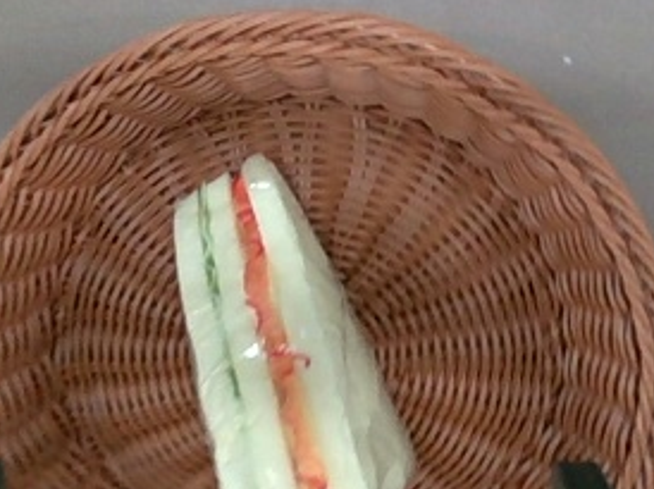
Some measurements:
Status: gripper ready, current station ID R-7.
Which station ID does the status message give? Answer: The station ID is R-7.
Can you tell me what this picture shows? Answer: A wrapped sandwich with red-orange and green fillings lies in a round brown wicker basket on a grey surface.
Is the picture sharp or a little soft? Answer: It is a little soft and grainy, though the main shapes are still clear.
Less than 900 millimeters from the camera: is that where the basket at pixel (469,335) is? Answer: Yep.
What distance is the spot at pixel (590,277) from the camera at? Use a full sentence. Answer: The estimated depth of the spot at pixel (590,277) from the camera is 364 millimeters.
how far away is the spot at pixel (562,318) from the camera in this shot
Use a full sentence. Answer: The distance between the lens and the spot at pixel (562,318) is 397 millimeters.
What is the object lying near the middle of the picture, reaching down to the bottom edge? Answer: A wrapped sandwich
